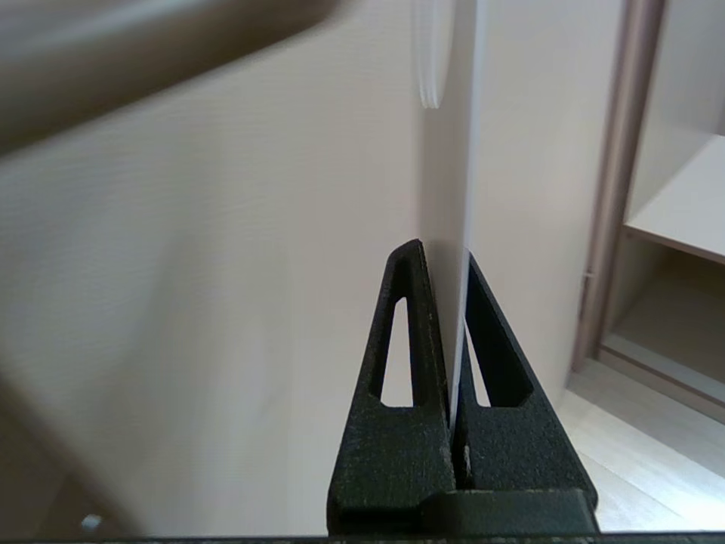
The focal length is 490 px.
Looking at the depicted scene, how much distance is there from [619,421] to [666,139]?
23.40 inches

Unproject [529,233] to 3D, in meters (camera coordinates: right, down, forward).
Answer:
(0.198, -0.046, 0.575)

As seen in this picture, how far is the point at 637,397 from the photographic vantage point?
107.8 centimetres

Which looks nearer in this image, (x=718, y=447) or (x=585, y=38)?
(x=585, y=38)

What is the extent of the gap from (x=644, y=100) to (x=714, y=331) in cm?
64.5

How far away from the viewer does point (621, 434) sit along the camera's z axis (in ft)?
3.348

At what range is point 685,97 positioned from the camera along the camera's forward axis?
2.905ft

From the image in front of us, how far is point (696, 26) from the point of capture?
796mm

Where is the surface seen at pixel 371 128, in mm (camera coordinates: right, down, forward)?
(5, -72, 250)

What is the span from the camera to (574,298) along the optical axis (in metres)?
0.921

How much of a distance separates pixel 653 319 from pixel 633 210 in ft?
1.216

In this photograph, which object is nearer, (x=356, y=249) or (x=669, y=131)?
(x=356, y=249)

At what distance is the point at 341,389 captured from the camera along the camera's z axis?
0.980 feet

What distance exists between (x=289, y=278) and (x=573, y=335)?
937mm

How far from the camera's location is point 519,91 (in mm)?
430

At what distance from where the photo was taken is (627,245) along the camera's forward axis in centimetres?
97.2

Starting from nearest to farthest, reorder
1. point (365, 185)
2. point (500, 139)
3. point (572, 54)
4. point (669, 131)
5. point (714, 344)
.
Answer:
point (365, 185) → point (500, 139) → point (572, 54) → point (669, 131) → point (714, 344)

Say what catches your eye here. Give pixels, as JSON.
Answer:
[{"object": "sign", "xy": [446, 174]}]
